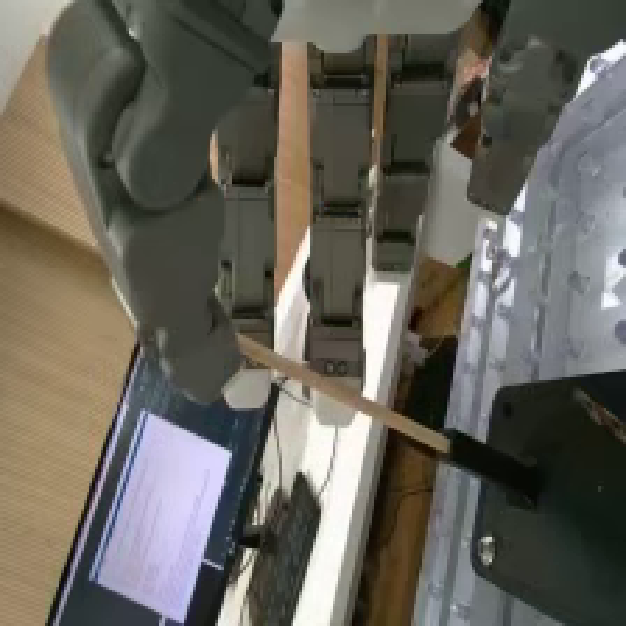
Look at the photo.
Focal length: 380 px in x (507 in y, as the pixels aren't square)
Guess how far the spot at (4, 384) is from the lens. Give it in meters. around 2.261 meters
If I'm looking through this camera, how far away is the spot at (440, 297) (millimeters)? around 1947 millimeters
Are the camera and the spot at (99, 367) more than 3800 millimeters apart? no
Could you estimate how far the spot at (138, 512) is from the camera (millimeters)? around 804 millimeters
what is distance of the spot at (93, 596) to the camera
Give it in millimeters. around 779 millimeters
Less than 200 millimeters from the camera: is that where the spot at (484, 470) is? yes
